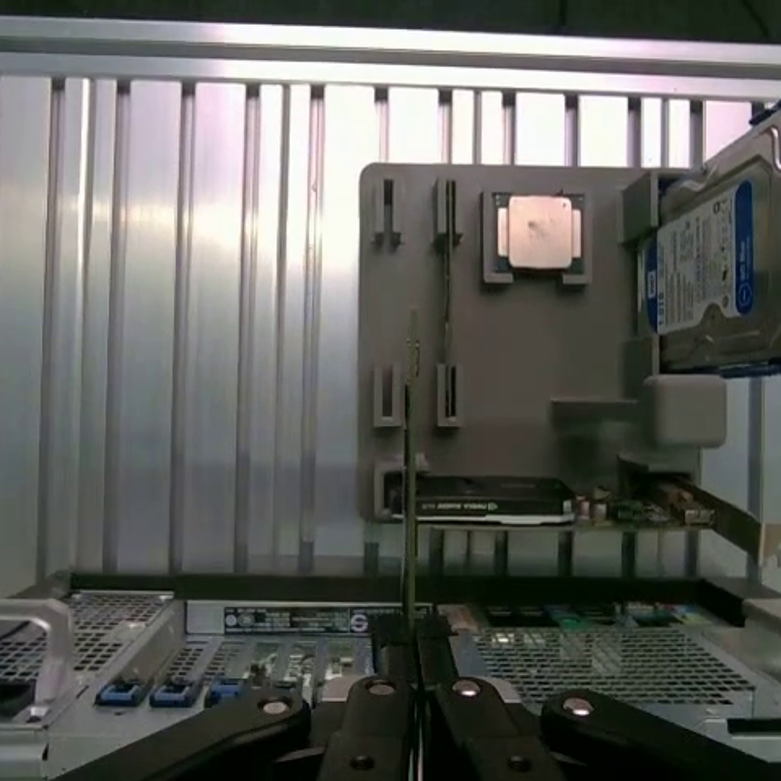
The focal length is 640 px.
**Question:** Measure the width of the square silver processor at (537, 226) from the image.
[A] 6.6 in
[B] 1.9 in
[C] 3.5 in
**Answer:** B

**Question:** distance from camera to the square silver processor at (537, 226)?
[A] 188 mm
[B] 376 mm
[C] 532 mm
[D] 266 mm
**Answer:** B

